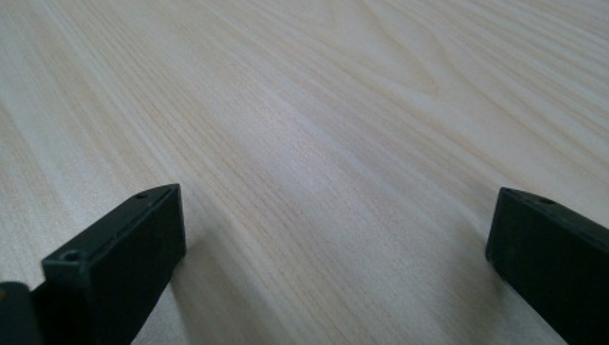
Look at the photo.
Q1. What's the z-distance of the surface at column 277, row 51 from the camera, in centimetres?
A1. Maybe 13.7 centimetres.

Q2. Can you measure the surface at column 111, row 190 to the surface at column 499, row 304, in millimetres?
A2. My estimate is 129 millimetres.

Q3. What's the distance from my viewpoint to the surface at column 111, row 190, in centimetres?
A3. 10.7 centimetres, roughly.

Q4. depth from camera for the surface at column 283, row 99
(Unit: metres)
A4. Somewhere near 0.125 metres.

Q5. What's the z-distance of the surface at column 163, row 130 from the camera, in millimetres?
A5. Close to 119 millimetres.

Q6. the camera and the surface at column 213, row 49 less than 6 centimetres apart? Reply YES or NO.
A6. NO

